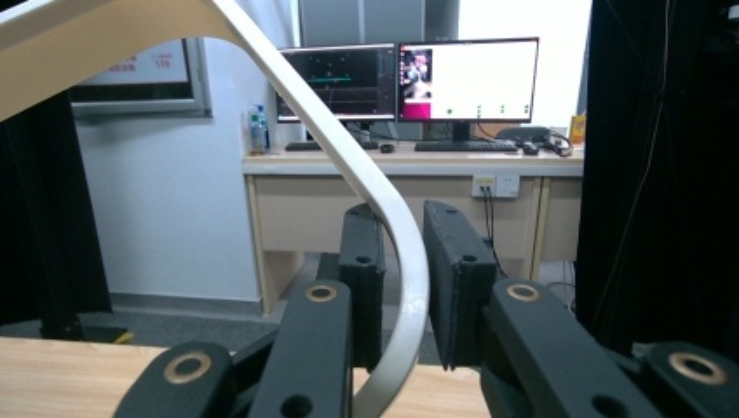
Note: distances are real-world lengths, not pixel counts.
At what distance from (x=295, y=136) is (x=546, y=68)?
1.877m

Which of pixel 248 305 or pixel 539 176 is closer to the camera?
pixel 539 176

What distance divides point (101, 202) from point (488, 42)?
1.837 m

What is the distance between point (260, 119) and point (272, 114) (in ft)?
0.872

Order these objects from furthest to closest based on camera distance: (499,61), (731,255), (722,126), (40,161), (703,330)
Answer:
1. (499,61)
2. (40,161)
3. (703,330)
4. (731,255)
5. (722,126)

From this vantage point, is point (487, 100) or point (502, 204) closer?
point (502, 204)

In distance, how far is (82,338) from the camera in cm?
153.7

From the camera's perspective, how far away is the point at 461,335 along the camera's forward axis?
0.256 feet

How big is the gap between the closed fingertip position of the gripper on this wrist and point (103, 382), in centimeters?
59.8

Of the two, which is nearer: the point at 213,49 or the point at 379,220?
the point at 379,220

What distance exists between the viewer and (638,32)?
973 millimetres

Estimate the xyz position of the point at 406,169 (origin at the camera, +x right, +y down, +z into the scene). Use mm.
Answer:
(149, -150, 1454)

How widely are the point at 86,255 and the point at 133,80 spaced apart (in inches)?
28.21

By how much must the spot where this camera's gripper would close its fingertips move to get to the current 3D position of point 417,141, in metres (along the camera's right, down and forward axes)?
(0.233, -0.336, 1.750)

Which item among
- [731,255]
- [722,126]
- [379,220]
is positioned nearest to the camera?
[379,220]

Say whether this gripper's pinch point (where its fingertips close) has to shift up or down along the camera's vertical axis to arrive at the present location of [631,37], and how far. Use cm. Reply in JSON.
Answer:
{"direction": "up", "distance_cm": 45.5}

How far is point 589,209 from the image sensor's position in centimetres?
113.9

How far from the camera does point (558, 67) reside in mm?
2696

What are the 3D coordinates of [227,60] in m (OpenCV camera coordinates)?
(-0.533, -0.564, 1.426)

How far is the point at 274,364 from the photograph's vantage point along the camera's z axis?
0.053 metres

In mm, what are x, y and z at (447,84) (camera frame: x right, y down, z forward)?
(353, -557, 1692)

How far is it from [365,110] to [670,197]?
4.028 ft

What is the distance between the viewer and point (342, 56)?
5.789 ft

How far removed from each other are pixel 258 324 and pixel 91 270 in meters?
0.705

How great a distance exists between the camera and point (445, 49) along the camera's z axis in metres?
1.652

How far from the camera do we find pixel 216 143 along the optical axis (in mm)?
1528

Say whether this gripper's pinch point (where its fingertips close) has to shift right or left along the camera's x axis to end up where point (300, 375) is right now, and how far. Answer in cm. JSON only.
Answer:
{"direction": "left", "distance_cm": 1.8}
